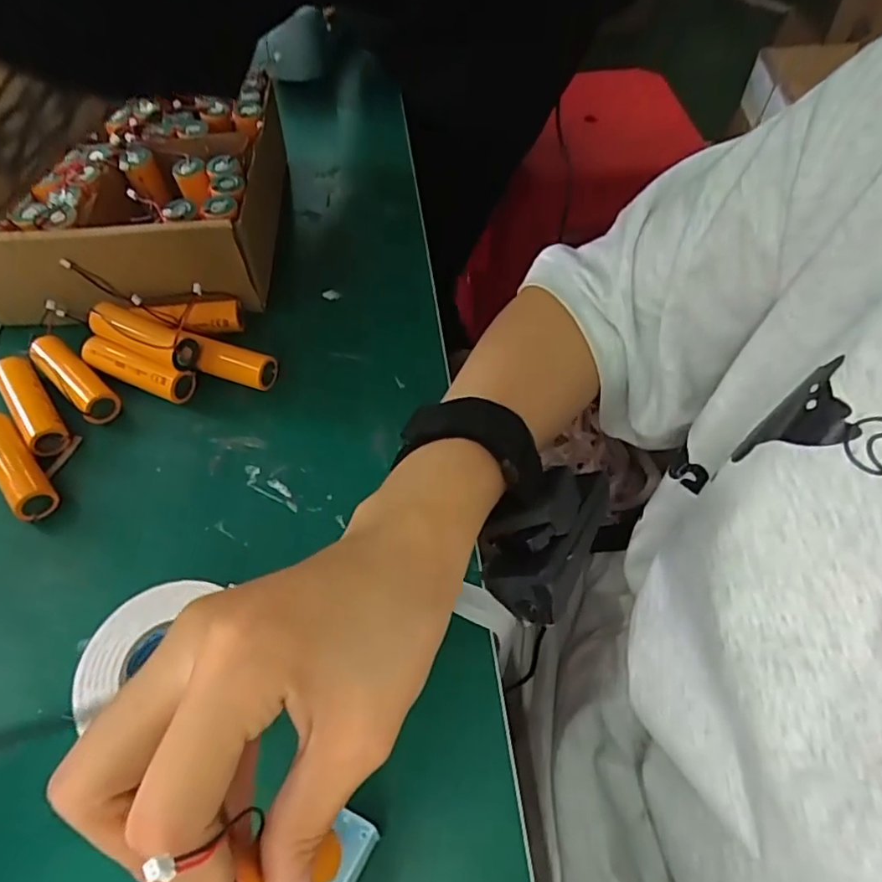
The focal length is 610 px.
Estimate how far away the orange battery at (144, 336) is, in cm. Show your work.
Edge pixels: (89, 313), (198, 360)
True span ≈ 7.2 cm
Apparent span = √((198 − 89)² + (360 − 313)²) = 119 px
Distance from the camera = focal length × true span ÷ apparent span = 610 × 7.2 ÷ 119 = 36.9 cm
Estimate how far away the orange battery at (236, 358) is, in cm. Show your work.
Edge pixels: (184, 337), (278, 365)
True span ≈ 6.1 cm
Apparent span = √((278 − 184)² + (365 − 337)²) = 98 px
Distance from the camera = focal length × true span ÷ apparent span = 610 × 6.1 ÷ 98 = 38.0 cm
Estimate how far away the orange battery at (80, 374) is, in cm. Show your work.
Edge pixels: (34, 338), (114, 419)
True span ≈ 7.1 cm
Apparent span = √((114 − 34)² + (419 − 338)²) = 114 px
Distance from the camera = focal length × true span ÷ apparent span = 610 × 7.1 ÷ 114 = 38.0 cm
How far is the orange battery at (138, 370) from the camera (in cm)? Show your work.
Edge pixels: (81, 350), (194, 391)
True span ≈ 7.5 cm
Apparent span = √((194 − 81)² + (391 − 350)²) = 120 px
Distance from the camera = focal length × true span ÷ apparent span = 610 × 7.5 ÷ 120 = 38.1 cm
